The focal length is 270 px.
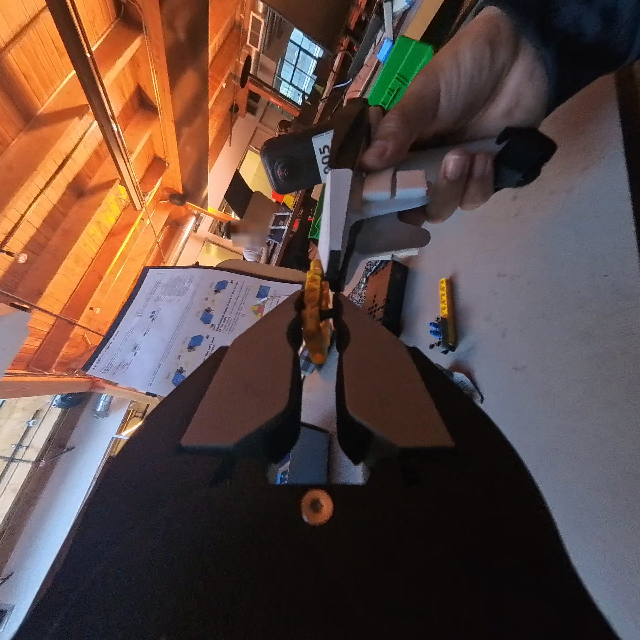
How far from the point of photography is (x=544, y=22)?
0.484 ft

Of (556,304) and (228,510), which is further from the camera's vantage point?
(556,304)

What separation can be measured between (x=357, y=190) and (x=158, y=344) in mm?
553

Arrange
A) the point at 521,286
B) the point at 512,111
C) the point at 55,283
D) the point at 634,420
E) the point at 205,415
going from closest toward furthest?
the point at 205,415 < the point at 634,420 < the point at 512,111 < the point at 521,286 < the point at 55,283

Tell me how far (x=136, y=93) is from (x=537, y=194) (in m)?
6.279

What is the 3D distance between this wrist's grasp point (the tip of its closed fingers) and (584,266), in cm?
16.4

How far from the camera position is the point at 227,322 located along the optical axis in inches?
21.76

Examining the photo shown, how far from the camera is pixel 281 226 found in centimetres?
229.3

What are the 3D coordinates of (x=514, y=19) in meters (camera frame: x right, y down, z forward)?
(0.109, -0.167, 0.150)

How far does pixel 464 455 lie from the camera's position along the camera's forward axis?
0.062 m

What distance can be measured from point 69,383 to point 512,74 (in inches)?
244.15

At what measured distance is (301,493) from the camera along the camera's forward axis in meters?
0.052

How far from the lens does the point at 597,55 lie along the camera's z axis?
0.505 ft

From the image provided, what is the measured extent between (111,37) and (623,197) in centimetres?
542.1

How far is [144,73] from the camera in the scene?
13.507 feet

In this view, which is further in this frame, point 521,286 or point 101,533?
point 521,286

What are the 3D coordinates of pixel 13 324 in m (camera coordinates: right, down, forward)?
(-2.774, 0.041, 2.433)

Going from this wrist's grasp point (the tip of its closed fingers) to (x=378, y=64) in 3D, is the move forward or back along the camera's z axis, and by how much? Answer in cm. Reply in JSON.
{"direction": "forward", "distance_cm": 48.2}

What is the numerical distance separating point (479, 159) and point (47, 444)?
7.336m

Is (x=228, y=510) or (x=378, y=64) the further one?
(x=378, y=64)

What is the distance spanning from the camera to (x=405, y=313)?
0.321 meters

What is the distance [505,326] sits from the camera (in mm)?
198

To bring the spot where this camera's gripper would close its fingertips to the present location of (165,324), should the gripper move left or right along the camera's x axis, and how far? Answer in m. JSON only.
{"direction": "left", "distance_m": 0.333}

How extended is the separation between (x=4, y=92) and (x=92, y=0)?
157.9 cm

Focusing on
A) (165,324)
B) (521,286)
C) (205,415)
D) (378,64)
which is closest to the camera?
(205,415)

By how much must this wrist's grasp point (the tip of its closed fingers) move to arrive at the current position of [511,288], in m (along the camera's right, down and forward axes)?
(0.147, -0.009, 0.053)

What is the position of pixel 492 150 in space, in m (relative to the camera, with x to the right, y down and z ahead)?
(0.109, -0.107, 0.169)
